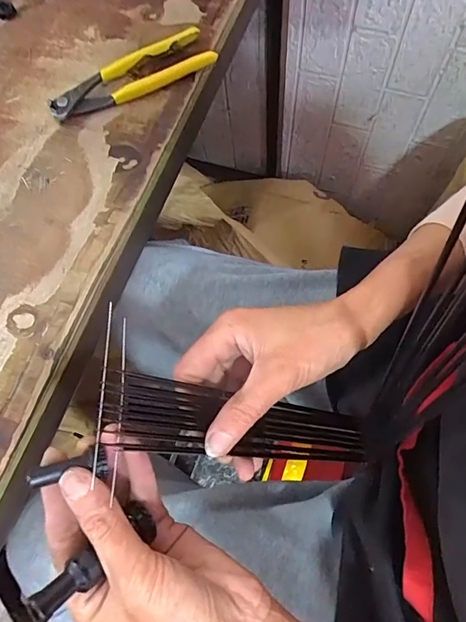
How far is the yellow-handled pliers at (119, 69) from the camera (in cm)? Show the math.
Edge pixels: (49, 106), (199, 34)
Real span parallel to the image plane ≈ 15.9 cm
Apparent span = √((199 − 49)² + (106 − 34)²) = 166 px
Focal length ≈ 440 px
Distance = focal length × real span ÷ apparent span = 440 × 15.9 ÷ 166 = 42.1 cm
